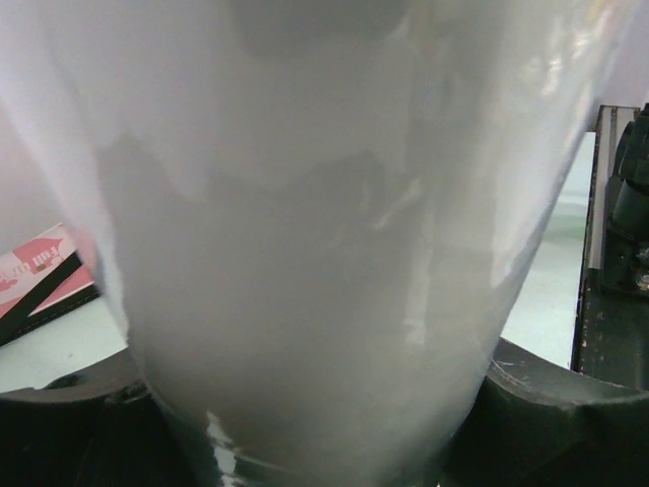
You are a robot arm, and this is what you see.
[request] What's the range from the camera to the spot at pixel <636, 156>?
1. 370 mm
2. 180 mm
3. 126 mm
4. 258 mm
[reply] 1
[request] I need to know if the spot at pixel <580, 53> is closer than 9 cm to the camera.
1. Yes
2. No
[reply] 1
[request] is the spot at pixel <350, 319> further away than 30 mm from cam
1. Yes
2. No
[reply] 1
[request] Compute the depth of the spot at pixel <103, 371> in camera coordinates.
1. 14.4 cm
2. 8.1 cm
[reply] 2
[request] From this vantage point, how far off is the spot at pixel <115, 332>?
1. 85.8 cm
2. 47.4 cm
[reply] 2
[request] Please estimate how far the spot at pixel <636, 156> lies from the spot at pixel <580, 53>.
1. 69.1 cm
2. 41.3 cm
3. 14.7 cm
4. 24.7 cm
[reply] 2
